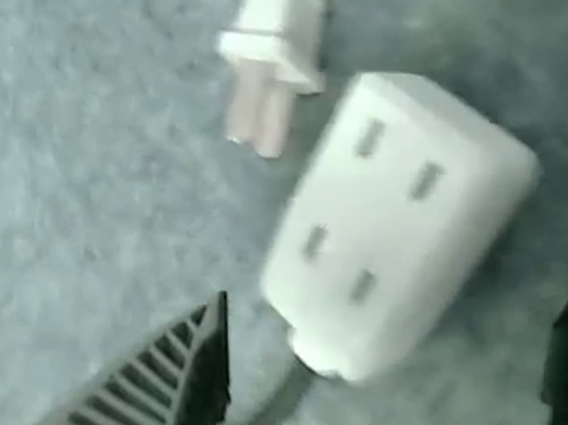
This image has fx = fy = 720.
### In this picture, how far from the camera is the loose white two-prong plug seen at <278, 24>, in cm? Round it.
Maybe 14 cm.

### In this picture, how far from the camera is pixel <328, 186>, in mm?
Depth: 125 mm.

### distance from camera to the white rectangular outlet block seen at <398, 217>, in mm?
I'd say 117 mm.

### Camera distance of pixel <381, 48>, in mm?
It's roughly 143 mm from the lens.

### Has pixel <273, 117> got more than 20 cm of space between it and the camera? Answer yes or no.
No.

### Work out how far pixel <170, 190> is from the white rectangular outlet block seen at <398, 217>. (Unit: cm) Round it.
I get 8 cm.

